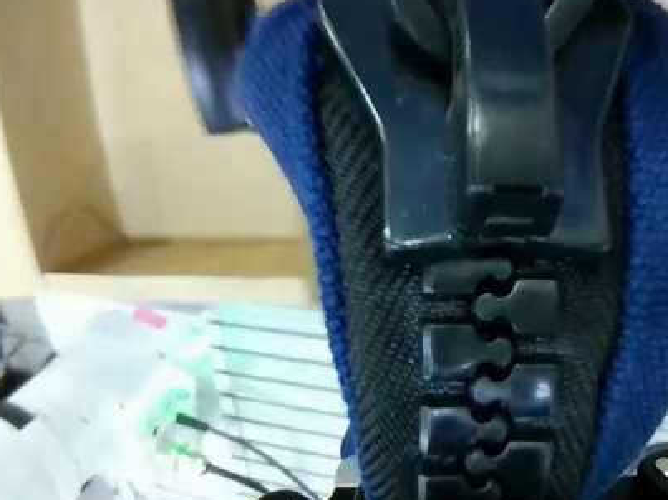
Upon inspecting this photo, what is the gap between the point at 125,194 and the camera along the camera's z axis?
39.7cm

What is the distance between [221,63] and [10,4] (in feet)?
0.487

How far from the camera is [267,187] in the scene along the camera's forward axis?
357 mm

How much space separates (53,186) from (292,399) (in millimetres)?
351

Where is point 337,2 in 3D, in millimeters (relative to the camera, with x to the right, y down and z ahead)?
(0, -27, 62)

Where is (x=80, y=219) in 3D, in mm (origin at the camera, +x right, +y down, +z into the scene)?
(-166, -21, 371)

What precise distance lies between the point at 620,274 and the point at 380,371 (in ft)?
0.090

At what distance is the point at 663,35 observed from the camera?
5.8 centimetres

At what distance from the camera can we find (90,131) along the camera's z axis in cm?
37.6

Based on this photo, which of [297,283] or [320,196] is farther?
[297,283]

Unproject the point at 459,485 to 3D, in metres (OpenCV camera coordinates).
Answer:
(0.013, 0.026, 0.062)

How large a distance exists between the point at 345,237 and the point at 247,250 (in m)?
0.287

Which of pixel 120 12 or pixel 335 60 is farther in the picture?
pixel 120 12

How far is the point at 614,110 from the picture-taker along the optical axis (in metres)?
0.058

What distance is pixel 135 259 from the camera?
13.96 inches

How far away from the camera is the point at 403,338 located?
0.060 m

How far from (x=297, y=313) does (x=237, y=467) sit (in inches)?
9.23

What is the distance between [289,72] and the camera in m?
0.065

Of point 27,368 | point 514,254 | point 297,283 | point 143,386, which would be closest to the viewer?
point 514,254

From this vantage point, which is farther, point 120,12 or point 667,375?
point 120,12

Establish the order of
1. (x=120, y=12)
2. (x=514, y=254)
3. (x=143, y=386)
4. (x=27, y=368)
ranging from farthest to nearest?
(x=27, y=368) → (x=143, y=386) → (x=120, y=12) → (x=514, y=254)

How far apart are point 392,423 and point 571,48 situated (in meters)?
0.045

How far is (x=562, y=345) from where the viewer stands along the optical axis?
58mm
